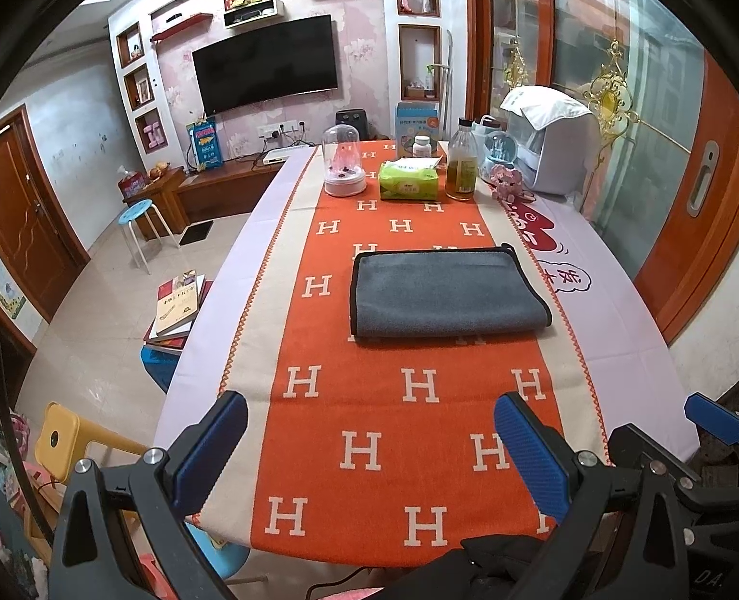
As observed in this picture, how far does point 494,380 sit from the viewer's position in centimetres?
35.0

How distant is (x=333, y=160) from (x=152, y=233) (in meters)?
2.349

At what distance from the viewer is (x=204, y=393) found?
0.355 meters

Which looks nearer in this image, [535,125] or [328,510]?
[328,510]

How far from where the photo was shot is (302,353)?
397mm

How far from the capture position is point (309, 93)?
1814 mm

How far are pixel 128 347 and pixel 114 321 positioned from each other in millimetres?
375

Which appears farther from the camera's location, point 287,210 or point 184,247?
point 184,247

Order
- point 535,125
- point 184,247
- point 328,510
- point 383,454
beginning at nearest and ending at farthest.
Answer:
point 328,510 < point 383,454 < point 535,125 < point 184,247

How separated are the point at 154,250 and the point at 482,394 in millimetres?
2626

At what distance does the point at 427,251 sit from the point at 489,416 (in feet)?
1.000

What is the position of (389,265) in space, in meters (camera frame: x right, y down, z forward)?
(0.034, -0.058, 0.495)

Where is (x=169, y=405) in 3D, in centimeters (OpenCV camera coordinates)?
(-29.4, 15.3, 34.1)

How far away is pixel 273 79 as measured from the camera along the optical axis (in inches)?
65.80

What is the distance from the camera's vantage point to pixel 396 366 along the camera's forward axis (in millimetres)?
377

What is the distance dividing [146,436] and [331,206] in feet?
4.417

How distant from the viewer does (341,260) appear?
0.528 metres

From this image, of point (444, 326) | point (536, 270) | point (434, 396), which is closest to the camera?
point (434, 396)

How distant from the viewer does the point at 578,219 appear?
625mm

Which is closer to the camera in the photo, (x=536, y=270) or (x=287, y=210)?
(x=536, y=270)

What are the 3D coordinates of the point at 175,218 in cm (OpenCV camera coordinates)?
(-161.4, -69.4, 201.9)

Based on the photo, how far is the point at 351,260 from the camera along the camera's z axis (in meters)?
0.526

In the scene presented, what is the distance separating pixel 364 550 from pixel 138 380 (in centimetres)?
159.4
